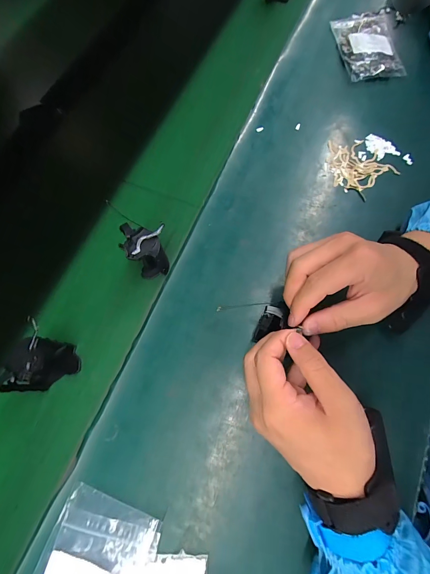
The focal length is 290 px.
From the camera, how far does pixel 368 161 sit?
389 mm

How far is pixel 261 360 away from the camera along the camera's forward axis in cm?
23.7

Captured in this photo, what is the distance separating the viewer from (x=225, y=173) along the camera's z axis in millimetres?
403

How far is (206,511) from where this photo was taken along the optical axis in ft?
1.006

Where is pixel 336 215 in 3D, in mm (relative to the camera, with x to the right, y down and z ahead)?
(166, -101, 372)

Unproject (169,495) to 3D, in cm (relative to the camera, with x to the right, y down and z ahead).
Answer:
(-4.4, 20.6, 31.2)

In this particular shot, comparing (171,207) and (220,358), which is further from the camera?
(171,207)

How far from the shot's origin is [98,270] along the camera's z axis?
405mm

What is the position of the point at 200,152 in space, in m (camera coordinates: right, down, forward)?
(-0.045, -0.440, 0.901)

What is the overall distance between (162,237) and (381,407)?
1.129ft

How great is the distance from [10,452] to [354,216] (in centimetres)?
49.8

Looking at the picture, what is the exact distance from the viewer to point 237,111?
72.5 centimetres

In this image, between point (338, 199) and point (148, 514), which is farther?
point (338, 199)

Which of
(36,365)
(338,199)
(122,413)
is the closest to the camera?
(36,365)

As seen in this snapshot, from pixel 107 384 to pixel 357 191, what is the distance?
15.80 inches

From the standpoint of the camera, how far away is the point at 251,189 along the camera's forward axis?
15.56 inches

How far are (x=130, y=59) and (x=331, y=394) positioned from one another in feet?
4.254

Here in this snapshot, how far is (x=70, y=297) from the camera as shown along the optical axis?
394 mm

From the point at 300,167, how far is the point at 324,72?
19.9 cm

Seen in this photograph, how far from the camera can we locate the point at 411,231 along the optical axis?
30.0 centimetres

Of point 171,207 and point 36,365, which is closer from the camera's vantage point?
point 36,365

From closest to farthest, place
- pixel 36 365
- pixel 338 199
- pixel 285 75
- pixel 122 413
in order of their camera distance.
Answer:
1. pixel 36 365
2. pixel 122 413
3. pixel 338 199
4. pixel 285 75

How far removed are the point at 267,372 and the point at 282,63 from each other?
481mm
